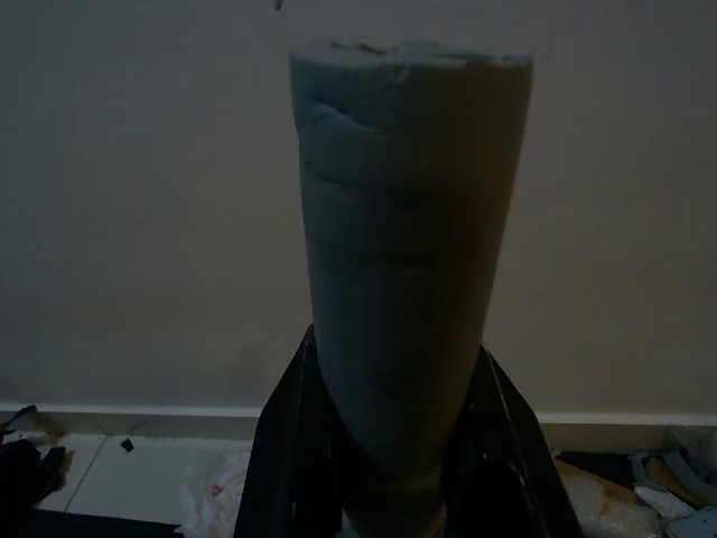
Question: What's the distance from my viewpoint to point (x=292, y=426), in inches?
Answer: I'd say 2.5 in.

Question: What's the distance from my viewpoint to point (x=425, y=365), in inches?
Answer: I'd say 2.4 in.

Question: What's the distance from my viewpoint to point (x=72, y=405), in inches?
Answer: I'd say 31.4 in.

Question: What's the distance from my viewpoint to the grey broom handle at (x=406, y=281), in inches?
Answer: I'd say 2.2 in.

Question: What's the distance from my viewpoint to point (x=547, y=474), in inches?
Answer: I'd say 2.4 in.

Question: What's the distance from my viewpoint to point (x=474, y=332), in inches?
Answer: I'd say 2.5 in.

